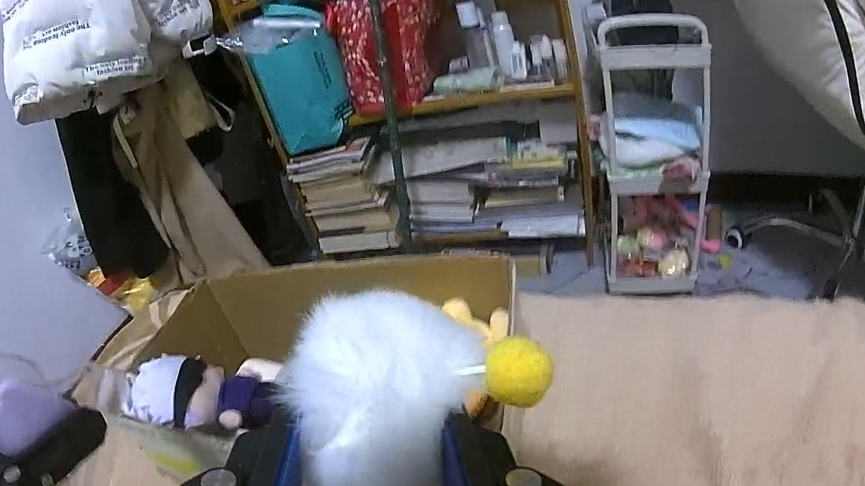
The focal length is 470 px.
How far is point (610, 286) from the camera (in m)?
0.884
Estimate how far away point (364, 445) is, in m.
0.102
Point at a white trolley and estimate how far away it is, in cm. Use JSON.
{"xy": [691, 55], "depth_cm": 53.0}
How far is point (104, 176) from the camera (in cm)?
93.9
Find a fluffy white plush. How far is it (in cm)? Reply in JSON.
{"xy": [370, 381], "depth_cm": 10.4}
